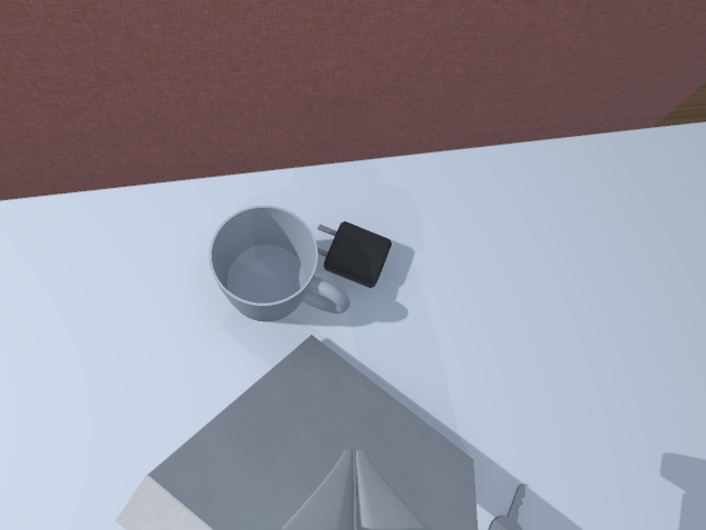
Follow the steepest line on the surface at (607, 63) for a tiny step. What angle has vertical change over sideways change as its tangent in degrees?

90

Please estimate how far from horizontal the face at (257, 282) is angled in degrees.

0

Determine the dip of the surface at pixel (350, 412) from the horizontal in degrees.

58

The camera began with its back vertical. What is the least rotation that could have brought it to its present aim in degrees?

69

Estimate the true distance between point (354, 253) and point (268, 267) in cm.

6.7

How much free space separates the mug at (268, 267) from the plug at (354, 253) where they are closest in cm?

0.8

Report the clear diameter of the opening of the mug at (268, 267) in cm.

6.7

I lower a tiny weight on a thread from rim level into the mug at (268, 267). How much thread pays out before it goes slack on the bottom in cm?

5.7

